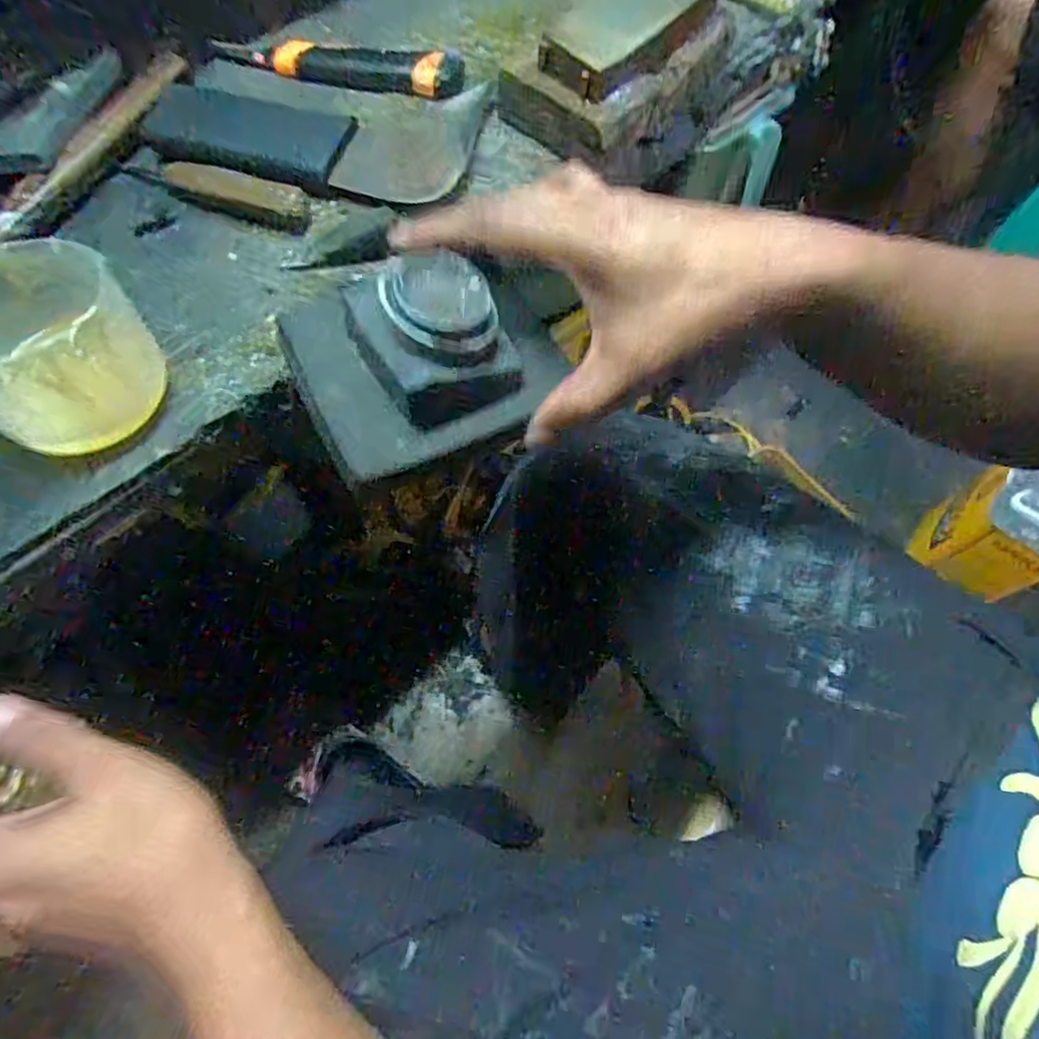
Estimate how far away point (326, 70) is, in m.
0.475
